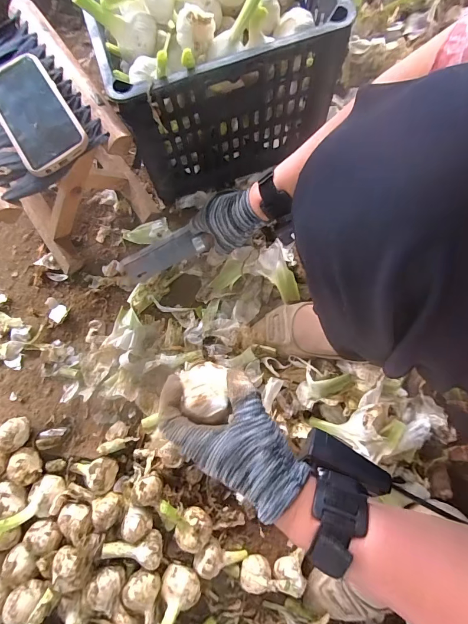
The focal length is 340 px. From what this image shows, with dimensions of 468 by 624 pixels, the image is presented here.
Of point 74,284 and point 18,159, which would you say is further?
point 74,284

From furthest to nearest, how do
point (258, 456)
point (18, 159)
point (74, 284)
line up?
1. point (74, 284)
2. point (18, 159)
3. point (258, 456)

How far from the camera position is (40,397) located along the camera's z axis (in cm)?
51.9

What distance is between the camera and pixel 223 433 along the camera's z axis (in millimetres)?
281

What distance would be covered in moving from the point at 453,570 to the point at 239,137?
0.53 meters

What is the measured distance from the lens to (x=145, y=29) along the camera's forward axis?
0.39 metres

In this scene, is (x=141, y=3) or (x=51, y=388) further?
(x=51, y=388)

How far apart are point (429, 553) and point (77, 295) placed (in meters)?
0.54

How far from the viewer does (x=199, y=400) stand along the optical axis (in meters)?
0.29

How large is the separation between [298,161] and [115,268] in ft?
1.10

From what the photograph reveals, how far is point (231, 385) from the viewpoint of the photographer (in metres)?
0.30

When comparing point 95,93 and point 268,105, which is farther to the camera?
point 268,105

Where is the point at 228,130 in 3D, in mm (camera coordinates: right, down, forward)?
(-11, -267, 496)

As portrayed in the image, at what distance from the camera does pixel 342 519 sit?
25.1 centimetres

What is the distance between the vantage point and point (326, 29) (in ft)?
1.25

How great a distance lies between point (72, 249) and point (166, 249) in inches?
6.78

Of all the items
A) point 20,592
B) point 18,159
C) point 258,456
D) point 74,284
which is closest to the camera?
point 258,456

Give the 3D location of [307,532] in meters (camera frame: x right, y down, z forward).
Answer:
(0.050, 0.155, 0.253)

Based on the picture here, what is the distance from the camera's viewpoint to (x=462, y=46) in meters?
0.25

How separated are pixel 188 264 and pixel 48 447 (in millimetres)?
347

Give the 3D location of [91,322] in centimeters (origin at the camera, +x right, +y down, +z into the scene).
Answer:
(-23.5, 1.6, 54.7)

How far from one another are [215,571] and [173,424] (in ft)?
1.02

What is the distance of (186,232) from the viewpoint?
1.705 feet
